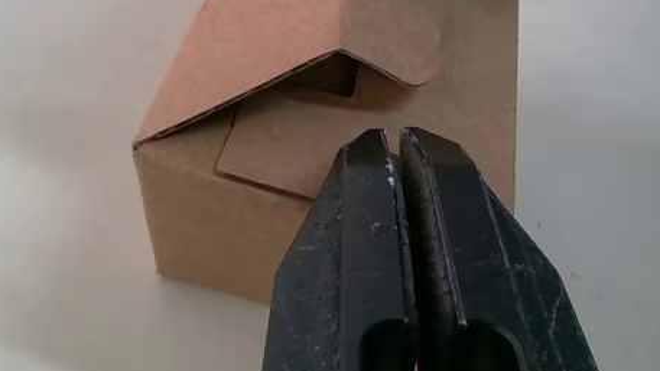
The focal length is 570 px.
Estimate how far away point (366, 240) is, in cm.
6.5
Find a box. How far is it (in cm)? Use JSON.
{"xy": [315, 45], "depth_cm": 9.7}
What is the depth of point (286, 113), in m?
0.102
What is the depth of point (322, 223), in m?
0.071
